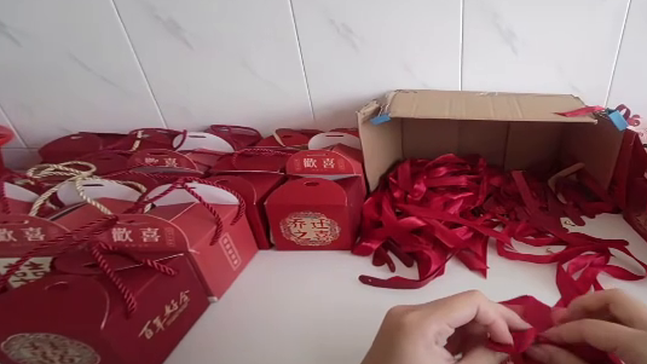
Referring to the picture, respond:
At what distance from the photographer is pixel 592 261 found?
38.5 centimetres

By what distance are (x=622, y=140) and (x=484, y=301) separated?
41.2 cm

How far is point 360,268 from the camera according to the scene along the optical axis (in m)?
0.47

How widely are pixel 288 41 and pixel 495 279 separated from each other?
55.3 cm

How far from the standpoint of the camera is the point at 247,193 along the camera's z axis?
1.679ft

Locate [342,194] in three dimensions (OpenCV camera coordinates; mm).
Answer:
(24, 19, 481)

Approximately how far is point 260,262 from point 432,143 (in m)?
0.36

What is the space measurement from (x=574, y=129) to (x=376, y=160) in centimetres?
34.0

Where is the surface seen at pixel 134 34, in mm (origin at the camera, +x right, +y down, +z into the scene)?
(-279, -311, 725)

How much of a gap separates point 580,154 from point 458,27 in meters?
0.34

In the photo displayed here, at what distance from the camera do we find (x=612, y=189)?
481mm

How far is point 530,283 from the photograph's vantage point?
39.2 cm

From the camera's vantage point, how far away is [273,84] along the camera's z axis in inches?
27.46

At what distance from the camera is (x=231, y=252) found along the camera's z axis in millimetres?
496

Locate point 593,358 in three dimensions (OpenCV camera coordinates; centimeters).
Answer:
(14.5, 13.4, 19.1)

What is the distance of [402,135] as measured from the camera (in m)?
0.68

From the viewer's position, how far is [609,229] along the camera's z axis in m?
0.45
